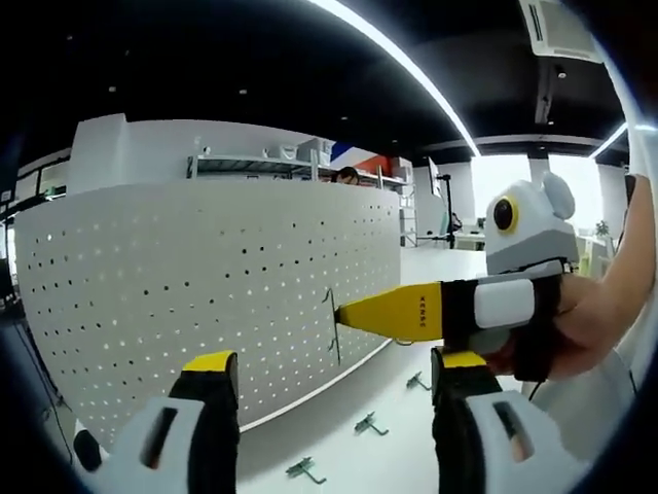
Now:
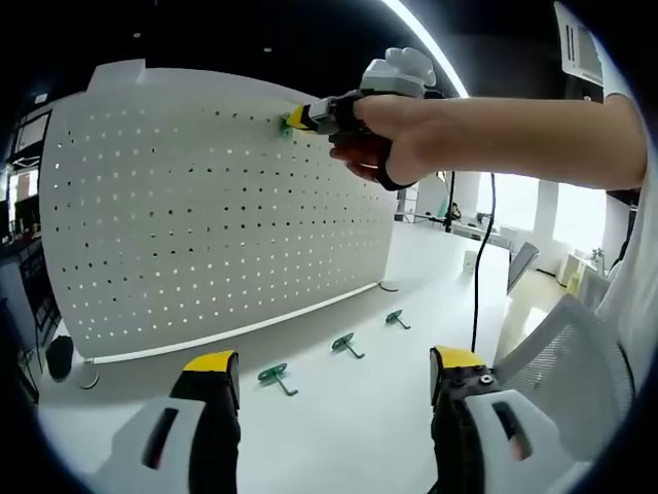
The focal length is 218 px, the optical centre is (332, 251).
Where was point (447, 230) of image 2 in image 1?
[451, 246]
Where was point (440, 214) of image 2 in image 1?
[442, 231]
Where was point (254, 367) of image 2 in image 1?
[280, 460]
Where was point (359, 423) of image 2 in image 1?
out of view
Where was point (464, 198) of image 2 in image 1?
[461, 205]
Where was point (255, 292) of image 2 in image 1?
[267, 389]
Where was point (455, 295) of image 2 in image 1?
hidden
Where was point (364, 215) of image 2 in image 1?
[369, 280]
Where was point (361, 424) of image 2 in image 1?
out of view
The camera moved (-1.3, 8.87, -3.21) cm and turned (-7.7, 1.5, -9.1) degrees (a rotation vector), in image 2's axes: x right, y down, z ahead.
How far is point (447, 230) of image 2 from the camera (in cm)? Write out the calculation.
Match in image 1: (451, 246)
Lens distortion: too large to triangulate
Depth ≈ 217.3 cm
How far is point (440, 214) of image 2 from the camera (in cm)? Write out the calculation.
Match in image 1: (442, 231)
Lens distortion: too large to triangulate
Depth ≈ 207.2 cm
